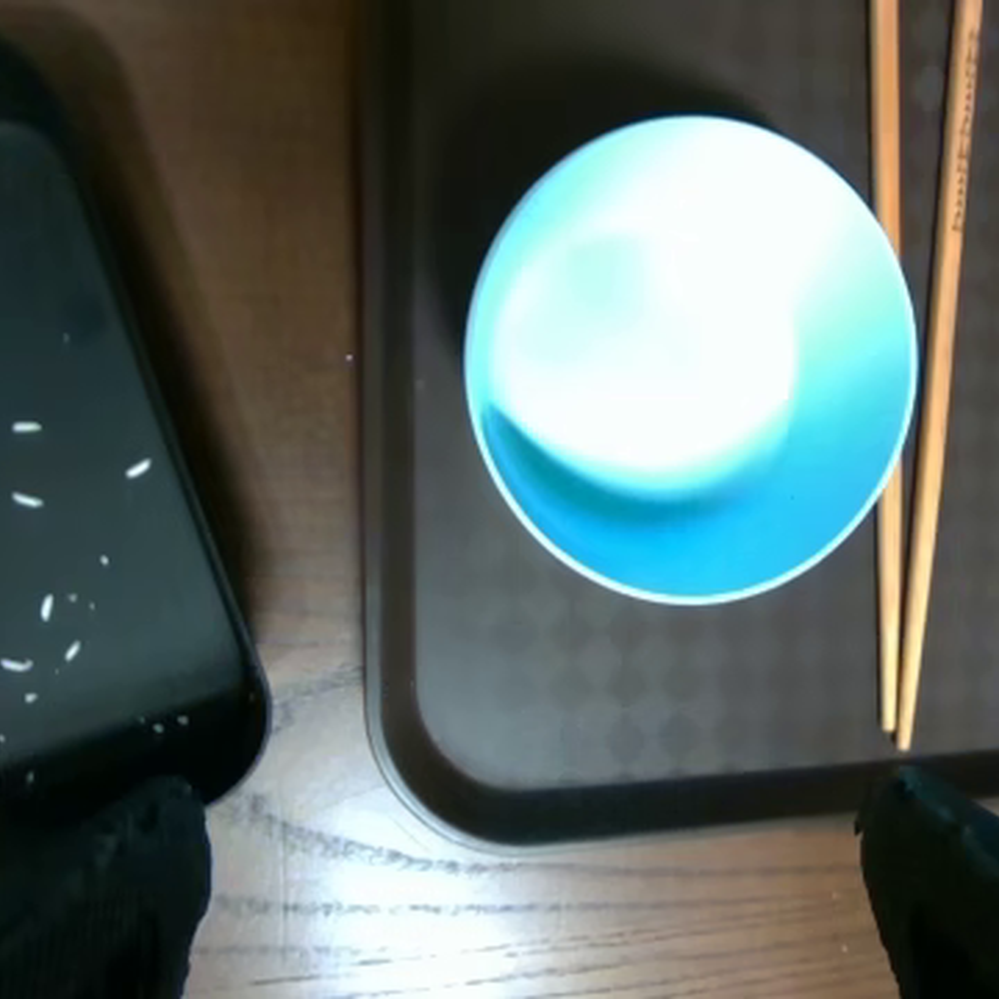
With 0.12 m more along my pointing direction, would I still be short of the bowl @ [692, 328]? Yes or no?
yes
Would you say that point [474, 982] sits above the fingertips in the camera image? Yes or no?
no
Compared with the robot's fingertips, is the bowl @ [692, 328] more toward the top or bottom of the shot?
top
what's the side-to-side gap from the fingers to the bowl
right: 0.049 m
